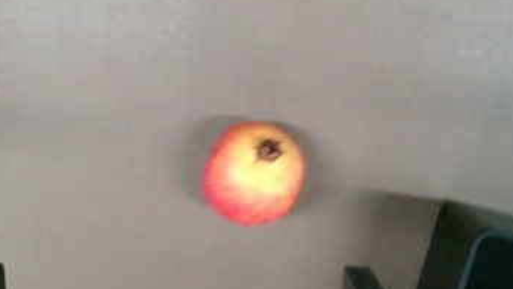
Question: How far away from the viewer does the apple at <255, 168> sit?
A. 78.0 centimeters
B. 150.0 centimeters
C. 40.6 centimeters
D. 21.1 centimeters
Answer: C

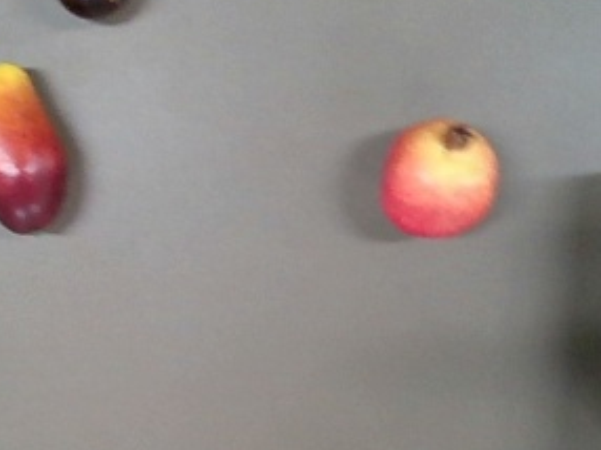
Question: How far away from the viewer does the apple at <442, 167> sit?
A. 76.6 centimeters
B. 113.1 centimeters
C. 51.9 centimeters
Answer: C

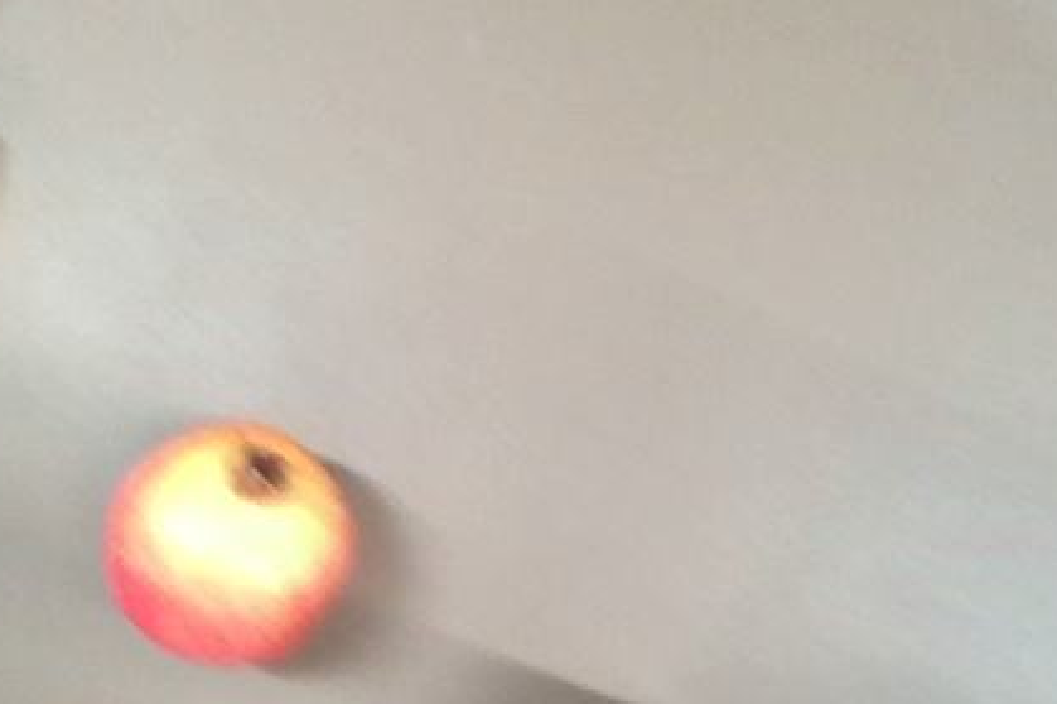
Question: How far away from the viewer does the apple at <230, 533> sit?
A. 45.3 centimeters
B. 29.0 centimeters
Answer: B

